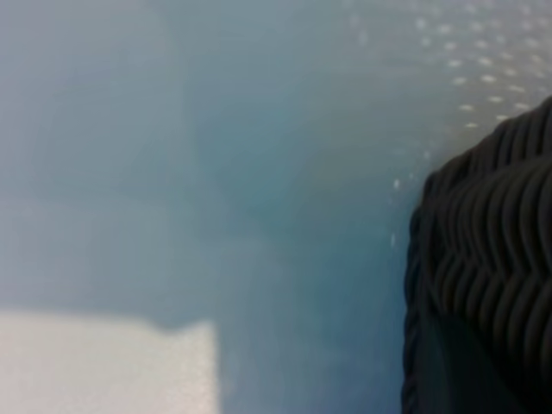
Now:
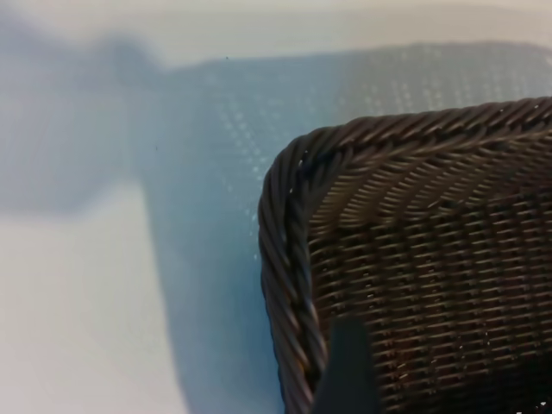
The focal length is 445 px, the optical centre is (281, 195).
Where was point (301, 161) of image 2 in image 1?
moved
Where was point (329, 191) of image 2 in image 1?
moved
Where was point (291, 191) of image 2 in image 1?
moved
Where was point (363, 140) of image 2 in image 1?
moved
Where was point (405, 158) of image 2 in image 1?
moved
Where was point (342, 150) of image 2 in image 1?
moved
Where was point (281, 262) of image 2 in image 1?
moved
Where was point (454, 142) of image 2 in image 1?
moved
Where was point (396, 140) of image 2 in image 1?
moved
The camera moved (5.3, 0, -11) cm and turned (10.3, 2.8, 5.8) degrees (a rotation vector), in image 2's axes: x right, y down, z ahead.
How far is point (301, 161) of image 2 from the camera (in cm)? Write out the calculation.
Same point in image 1: it moved, so can't triangulate
Depth by eye ≈ 10.0 cm
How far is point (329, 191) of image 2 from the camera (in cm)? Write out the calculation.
Same point in image 1: it moved, so can't triangulate
Depth by eye ≈ 11.8 cm
